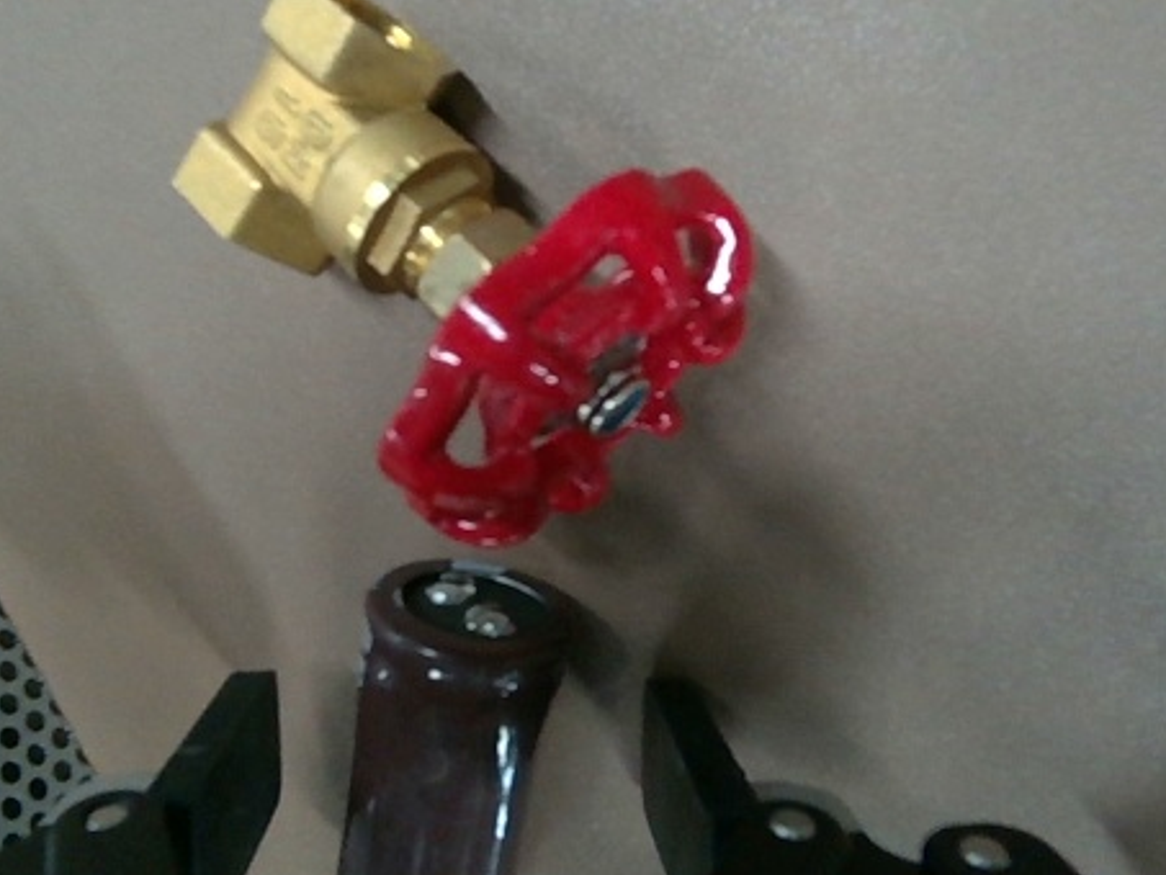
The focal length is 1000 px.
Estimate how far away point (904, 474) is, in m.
0.134
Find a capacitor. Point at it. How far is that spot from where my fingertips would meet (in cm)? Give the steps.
Where the fingertips would meet: at (463, 756), depth ≈ 16.4 cm
Capacitor: at (441, 781), depth ≈ 13.2 cm
Forward = object depth − fingertip depth = 13.2 − 16.4 = -3.2 cm
Right of the fingertips ≈ -0.1 cm
Down from the fingertips ≈ -0.9 cm
Distance = √(forward² + right² + down²) = √((-3.2)² + (-0.1)² + (-0.9)²) = 3.3 cm
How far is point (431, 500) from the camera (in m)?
0.107
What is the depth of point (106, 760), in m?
0.186
